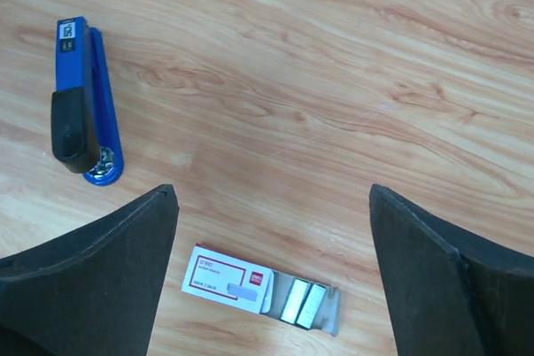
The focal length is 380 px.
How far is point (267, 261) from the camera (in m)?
0.336
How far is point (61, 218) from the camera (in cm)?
33.7
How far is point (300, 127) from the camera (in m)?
0.361
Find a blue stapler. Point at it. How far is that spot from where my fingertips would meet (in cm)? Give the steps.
Where the fingertips would meet: pixel (258, 194), depth ≈ 14.9 cm
Blue stapler: pixel (85, 137), depth ≈ 28.7 cm
Ahead = object depth - fingertip depth = 28.7 - 14.9 = 13.8 cm
Right of the fingertips ≈ -13.7 cm
Down from the fingertips ≈ -2.6 cm
Total distance = sqrt(ahead^2 + right^2 + down^2) = sqrt(13.8^2 + (-13.7)^2 + (-2.6)^2) = 19.6 cm
